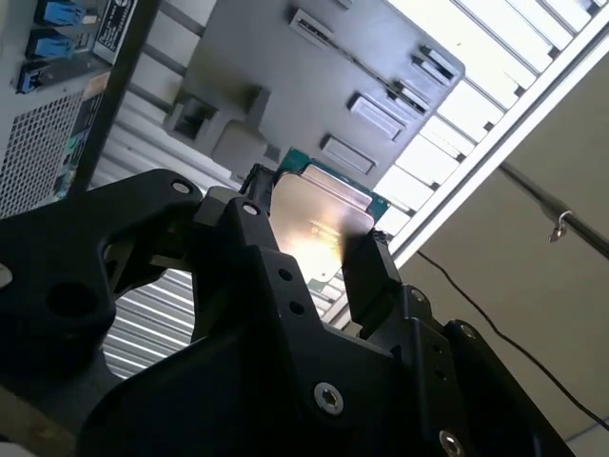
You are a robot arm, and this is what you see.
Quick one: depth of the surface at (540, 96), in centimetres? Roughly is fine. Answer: 37 cm or so.
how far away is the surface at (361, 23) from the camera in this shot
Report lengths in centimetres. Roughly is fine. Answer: That's 32 cm.
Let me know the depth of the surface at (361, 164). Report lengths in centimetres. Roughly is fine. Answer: The camera is 38 cm from the surface at (361, 164).
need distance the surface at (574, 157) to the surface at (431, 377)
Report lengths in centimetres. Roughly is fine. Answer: Somewhere around 151 cm.
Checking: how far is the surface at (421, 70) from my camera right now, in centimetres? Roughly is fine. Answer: I'd estimate 34 cm.
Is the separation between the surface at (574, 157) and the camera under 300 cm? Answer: yes
